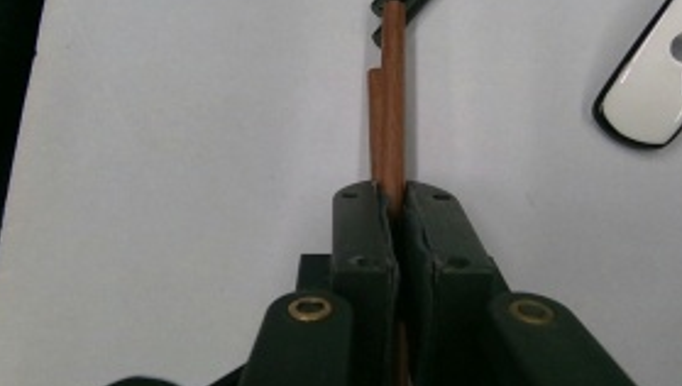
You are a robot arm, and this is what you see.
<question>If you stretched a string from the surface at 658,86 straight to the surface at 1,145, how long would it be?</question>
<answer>0.199 m.</answer>
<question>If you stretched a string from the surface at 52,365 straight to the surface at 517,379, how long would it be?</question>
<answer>0.093 m.</answer>
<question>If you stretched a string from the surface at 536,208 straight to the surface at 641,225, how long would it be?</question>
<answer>0.021 m.</answer>
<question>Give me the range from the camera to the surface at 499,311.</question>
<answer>0.067 m.</answer>
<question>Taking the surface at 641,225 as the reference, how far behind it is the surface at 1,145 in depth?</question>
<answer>0.075 m.</answer>
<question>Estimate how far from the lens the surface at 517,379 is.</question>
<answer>0.059 m.</answer>
